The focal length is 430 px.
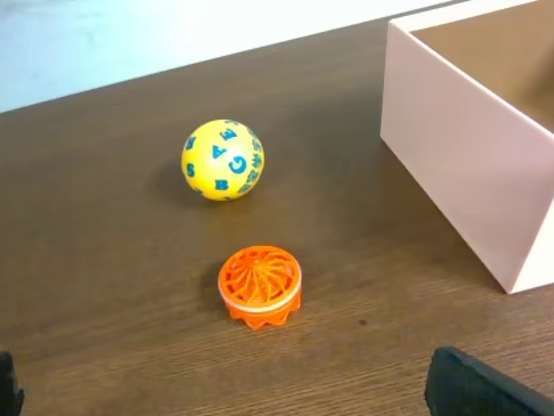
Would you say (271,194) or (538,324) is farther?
(271,194)

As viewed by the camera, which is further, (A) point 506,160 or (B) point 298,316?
(B) point 298,316

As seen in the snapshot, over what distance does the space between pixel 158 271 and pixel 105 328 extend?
0.182 ft

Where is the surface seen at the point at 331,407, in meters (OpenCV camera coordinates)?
(0.028, 0.106, 0.230)

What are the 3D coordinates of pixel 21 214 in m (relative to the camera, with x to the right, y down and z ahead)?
(-0.239, 0.006, 0.379)

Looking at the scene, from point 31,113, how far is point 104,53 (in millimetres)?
125

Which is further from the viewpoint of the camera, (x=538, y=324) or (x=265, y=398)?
(x=538, y=324)

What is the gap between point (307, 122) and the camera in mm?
441

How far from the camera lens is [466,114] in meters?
0.272

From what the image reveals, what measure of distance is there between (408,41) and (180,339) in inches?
10.19

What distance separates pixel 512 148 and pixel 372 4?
0.441 meters

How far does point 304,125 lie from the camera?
1.435 feet

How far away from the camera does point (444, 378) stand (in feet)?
0.304

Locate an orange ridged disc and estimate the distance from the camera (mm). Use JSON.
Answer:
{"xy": [262, 285], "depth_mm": 260}

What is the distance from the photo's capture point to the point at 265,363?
0.251 m

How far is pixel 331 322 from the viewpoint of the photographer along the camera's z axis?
0.268m

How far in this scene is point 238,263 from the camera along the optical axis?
0.277 m

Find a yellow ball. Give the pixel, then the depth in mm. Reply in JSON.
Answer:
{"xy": [222, 160], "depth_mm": 317}

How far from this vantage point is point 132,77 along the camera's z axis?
1.896ft
